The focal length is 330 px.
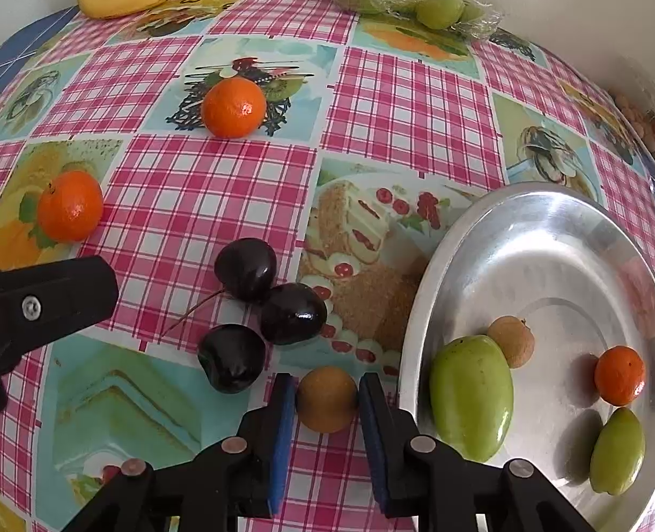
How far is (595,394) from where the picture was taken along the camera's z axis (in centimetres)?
14.4

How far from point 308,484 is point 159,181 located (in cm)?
17.3

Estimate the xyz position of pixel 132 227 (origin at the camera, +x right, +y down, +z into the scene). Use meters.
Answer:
(-0.104, -0.023, 0.154)

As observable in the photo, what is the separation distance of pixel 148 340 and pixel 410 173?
164 millimetres

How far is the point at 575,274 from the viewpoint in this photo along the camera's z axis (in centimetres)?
17.0

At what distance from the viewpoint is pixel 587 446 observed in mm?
131

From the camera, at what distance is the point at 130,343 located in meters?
0.13

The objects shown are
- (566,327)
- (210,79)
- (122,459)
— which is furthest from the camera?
(210,79)

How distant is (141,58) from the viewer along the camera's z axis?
0.685 ft

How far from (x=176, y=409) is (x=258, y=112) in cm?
15.5

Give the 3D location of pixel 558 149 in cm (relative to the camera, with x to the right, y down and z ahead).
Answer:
(19.4, -10.4, 21.6)

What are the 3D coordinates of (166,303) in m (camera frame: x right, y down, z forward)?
(-0.076, 0.016, 0.141)

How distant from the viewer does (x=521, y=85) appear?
24.2 centimetres

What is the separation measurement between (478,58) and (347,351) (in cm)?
29.8

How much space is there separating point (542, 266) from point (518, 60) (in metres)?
0.27

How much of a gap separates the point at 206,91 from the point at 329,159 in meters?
0.11

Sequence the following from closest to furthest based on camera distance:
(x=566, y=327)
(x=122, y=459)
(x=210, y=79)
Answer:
1. (x=122, y=459)
2. (x=566, y=327)
3. (x=210, y=79)

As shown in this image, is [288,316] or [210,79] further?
[210,79]

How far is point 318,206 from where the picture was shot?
6.58 inches

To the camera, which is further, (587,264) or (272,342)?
(587,264)

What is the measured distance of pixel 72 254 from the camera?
5.70 inches

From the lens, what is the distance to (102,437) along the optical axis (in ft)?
0.37

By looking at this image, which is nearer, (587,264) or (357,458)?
(357,458)
